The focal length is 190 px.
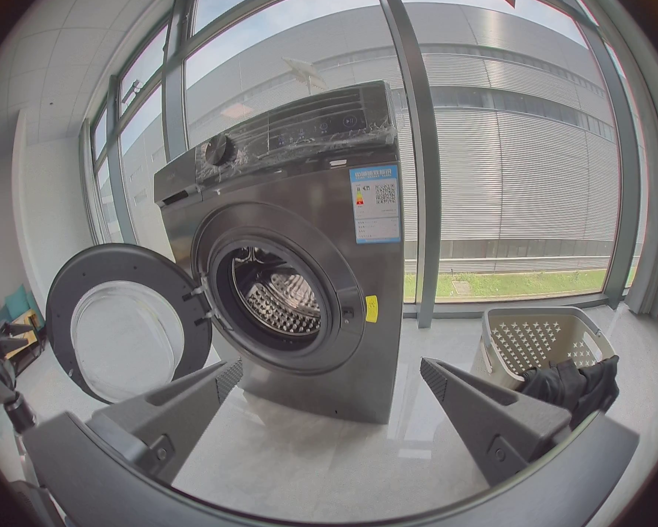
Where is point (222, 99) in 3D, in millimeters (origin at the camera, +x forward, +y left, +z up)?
(865, 652, 1012)

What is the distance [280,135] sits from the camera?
0.835 ft

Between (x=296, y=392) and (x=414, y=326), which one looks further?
(x=414, y=326)

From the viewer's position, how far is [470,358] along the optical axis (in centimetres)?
65.6

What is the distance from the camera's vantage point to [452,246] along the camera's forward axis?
0.854 m

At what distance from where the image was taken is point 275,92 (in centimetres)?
78.5

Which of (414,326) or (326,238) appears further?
(414,326)

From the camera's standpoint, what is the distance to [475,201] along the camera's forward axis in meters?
0.744

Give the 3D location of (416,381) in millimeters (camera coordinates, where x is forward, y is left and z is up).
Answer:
(629, -336, -449)

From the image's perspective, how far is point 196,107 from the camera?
92.6 centimetres

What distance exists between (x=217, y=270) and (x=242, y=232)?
5.47 inches

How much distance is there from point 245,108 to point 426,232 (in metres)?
1.161

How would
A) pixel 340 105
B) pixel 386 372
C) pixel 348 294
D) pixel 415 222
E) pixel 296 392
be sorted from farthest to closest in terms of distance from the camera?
pixel 415 222 > pixel 296 392 > pixel 386 372 > pixel 348 294 > pixel 340 105

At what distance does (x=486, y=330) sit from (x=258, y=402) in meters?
0.789

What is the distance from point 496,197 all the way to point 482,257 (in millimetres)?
299

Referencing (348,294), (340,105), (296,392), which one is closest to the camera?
(340,105)

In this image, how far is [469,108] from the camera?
586mm

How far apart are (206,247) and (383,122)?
0.428 m

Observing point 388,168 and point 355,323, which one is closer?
point 388,168

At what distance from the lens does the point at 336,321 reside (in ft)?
1.220

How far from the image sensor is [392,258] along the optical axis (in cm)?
28.7

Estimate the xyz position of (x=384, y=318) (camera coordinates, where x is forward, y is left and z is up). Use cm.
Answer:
(33.2, -9.9, -9.9)

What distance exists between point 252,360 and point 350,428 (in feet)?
1.261
